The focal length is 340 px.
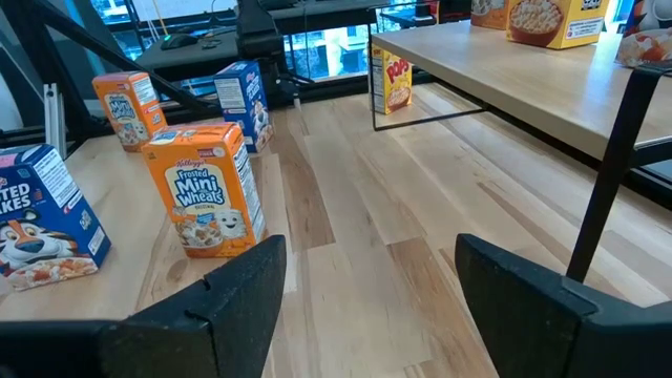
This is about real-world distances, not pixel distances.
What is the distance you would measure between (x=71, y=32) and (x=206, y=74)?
1.429 ft

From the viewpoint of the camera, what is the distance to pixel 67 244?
30.7 centimetres

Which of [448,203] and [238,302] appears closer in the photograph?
[238,302]

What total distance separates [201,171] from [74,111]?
21.09 inches

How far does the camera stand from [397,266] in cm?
30.3

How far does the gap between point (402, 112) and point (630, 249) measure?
0.401m

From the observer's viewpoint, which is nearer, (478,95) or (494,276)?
(494,276)

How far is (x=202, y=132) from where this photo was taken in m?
0.279

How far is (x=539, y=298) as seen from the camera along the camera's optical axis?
0.217 ft

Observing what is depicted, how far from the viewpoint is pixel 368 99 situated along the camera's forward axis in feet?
2.310

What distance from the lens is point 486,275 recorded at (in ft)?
0.282

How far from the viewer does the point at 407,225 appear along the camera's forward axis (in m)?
0.349

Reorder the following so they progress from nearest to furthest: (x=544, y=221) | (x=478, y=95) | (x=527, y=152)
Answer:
(x=478, y=95)
(x=544, y=221)
(x=527, y=152)

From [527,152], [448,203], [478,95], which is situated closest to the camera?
[478,95]

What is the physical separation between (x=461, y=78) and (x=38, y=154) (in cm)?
35.3

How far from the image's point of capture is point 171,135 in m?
0.278

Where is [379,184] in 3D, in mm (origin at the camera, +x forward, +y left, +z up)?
(422, -45, 6)

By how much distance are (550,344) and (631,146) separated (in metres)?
0.128

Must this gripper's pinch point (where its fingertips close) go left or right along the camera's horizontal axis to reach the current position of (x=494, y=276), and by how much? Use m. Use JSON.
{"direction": "right", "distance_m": 0.026}

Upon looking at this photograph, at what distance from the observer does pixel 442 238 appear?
328mm

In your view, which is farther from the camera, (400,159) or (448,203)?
(400,159)

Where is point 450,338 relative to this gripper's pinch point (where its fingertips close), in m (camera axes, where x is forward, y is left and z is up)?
(0.130, -0.066, -0.087)

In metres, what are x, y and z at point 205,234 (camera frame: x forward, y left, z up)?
(0.318, 0.129, -0.042)

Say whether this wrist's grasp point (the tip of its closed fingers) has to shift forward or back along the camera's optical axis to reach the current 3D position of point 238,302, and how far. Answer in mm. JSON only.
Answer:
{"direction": "back", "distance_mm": 38}

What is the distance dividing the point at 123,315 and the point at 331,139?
0.366 m

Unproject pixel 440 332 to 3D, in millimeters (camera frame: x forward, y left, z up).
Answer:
(244, -70, -103)

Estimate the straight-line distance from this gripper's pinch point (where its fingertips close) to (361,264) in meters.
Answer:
0.206
